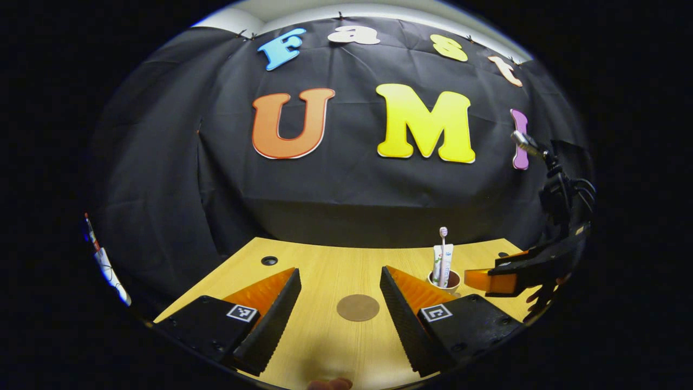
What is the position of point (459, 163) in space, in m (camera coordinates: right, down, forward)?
(0.360, -0.119, 0.448)

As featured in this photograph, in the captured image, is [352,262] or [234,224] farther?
[234,224]

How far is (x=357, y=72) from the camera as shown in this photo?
1.435 feet

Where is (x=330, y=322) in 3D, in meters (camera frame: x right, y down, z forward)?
(-0.030, 0.268, 0.241)

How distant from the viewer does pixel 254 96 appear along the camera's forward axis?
0.48 m

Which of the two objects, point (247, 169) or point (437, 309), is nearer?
point (437, 309)

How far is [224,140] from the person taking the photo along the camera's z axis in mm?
480

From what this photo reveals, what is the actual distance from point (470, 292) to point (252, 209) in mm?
733

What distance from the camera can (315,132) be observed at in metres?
0.49

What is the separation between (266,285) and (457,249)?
2.067ft

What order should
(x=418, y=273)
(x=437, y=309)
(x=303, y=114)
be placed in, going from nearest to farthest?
(x=437, y=309) → (x=418, y=273) → (x=303, y=114)

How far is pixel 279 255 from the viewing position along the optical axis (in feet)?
1.50

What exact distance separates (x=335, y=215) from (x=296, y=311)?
13.16 inches

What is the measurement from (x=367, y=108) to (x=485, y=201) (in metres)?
0.56

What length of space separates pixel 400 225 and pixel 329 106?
48.9cm

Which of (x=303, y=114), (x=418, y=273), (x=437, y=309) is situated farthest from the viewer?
(x=303, y=114)

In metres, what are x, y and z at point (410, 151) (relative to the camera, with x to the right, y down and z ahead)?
(0.188, -0.151, 0.461)

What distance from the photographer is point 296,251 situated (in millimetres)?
489

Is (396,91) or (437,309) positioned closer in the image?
(437,309)

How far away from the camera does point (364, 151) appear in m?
0.48

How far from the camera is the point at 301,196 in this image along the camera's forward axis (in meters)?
0.52

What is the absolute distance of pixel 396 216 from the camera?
1.676ft

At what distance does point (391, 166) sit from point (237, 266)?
0.54 metres
